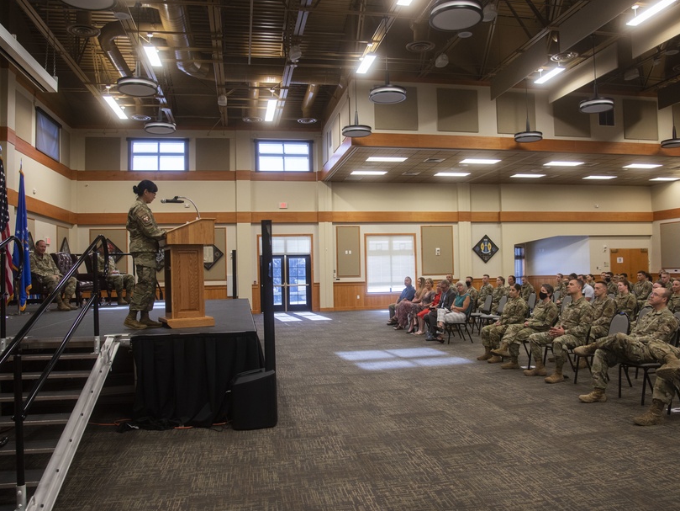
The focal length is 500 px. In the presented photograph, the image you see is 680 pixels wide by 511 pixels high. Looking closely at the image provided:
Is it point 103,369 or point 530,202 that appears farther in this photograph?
point 530,202

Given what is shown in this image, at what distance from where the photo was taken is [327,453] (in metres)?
3.77

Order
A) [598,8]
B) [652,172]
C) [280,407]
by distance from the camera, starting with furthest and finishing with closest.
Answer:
[652,172]
[598,8]
[280,407]

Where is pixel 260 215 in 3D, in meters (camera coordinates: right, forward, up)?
(-2.51, 15.99, 1.27)

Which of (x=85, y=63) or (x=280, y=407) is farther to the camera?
(x=85, y=63)

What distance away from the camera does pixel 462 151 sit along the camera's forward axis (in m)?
12.7

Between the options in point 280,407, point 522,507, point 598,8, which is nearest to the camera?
point 522,507

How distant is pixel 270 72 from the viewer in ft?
38.5

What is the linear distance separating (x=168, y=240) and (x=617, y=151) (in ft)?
41.9

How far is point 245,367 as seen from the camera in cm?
468

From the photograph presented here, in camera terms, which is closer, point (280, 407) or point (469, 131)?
point (280, 407)

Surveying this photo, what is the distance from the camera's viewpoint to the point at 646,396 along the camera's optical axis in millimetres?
5066

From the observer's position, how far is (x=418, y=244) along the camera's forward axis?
661 inches

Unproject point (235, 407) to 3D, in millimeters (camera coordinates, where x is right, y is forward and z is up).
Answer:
(-906, 4402, -1325)

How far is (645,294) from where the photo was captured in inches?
396

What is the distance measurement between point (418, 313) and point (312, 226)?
6.86 m

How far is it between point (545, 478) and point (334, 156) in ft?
38.1

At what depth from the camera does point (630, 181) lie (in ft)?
56.4

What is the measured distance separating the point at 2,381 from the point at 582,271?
680 inches

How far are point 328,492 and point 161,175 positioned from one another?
14079 millimetres

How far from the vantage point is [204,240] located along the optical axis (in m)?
4.82

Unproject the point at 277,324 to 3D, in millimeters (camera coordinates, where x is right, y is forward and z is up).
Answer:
(-1532, 12485, -1705)

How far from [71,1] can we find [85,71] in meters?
6.35
